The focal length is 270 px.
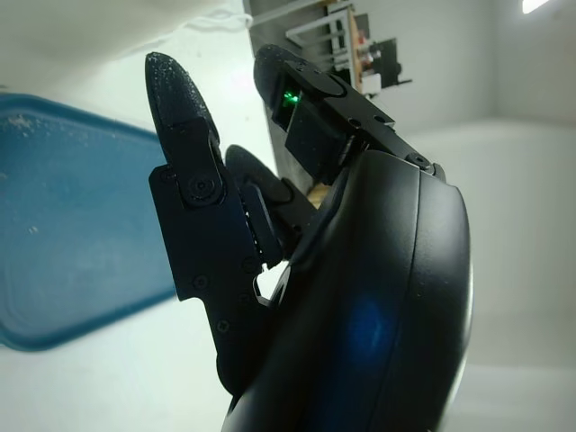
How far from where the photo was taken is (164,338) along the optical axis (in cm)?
28.7

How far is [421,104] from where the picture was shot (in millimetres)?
3566

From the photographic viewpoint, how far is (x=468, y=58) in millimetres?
3419

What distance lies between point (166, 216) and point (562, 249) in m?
4.23

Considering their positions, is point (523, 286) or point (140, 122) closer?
point (140, 122)

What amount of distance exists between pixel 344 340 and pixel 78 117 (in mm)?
262

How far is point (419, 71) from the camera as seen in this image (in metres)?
3.56

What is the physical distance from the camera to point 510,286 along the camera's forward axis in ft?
10.20

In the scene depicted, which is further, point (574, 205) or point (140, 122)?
point (574, 205)

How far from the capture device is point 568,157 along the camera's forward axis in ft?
9.35

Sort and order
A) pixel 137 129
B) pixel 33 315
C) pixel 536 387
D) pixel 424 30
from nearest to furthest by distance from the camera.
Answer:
pixel 33 315 < pixel 137 129 < pixel 536 387 < pixel 424 30

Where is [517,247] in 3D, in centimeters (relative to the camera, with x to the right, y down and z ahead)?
(275.2, 40.9, 307.4)

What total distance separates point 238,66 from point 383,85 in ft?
12.43

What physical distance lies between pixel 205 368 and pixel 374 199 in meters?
0.36

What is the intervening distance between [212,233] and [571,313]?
14.502 ft

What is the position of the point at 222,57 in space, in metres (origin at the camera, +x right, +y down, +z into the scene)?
(-0.093, -0.259, 0.452)

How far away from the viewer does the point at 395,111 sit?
3.65 meters

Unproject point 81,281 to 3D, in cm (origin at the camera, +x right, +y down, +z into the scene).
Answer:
(-15.5, 5.5, 21.2)

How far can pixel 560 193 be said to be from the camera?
9.468 feet

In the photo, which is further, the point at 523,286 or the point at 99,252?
the point at 523,286

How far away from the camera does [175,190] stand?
0.08m

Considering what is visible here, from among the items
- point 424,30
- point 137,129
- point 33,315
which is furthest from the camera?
point 424,30

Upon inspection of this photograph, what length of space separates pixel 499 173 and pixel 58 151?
13.342 feet
